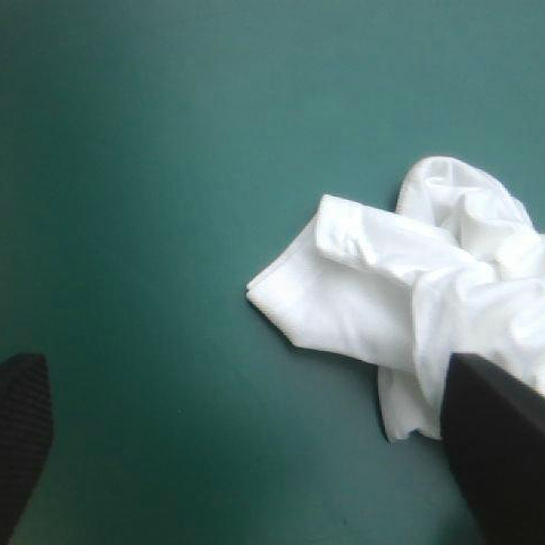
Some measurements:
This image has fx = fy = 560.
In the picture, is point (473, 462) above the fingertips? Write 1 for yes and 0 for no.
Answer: 0
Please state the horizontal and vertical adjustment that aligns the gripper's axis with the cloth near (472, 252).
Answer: right: 132mm, down: 48mm
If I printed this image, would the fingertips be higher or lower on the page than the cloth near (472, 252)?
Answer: lower
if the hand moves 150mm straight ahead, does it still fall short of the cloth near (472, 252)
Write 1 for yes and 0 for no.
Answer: 1
